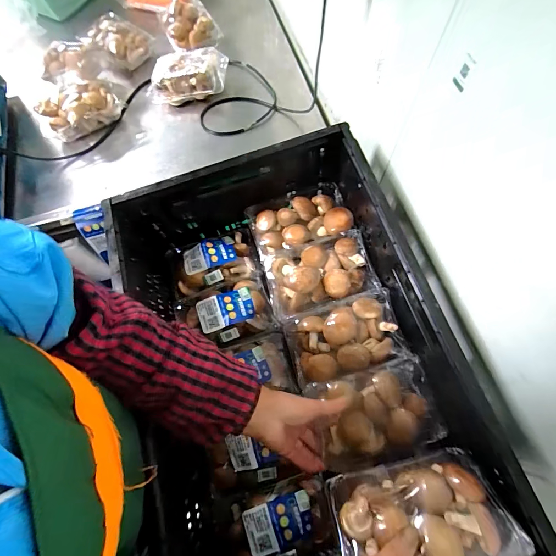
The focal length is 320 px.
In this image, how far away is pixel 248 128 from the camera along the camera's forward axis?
2.240ft

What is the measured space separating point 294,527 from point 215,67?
2.812 ft

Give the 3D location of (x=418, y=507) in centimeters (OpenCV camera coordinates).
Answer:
(15.1, 24.6, 34.1)

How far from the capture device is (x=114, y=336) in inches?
11.75

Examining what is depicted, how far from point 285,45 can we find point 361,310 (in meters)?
0.67

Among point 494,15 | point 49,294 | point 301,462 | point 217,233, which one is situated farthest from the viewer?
point 217,233

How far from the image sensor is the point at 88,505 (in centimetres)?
21.0

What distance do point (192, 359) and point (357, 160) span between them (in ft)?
1.19

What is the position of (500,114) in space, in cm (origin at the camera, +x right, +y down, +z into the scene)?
(29.0, -21.3, 41.4)

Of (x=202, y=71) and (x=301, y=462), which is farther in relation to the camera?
(x=202, y=71)

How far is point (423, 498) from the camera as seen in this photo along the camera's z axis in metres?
0.34

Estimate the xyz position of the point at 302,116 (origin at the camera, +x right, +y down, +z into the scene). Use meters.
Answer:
(0.052, -0.346, 0.682)

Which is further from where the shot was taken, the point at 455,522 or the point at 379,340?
the point at 379,340

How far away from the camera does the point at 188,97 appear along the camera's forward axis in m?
0.69

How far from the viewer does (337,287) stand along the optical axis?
506 millimetres

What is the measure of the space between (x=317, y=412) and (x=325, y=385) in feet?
0.20

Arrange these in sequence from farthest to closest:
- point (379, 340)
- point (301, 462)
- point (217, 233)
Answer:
1. point (217, 233)
2. point (379, 340)
3. point (301, 462)

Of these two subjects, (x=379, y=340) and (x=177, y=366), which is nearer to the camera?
(x=177, y=366)

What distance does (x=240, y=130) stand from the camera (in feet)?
2.23

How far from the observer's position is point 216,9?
0.85 metres

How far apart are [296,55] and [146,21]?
425 millimetres

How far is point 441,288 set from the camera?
0.50m

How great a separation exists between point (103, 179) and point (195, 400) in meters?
0.57
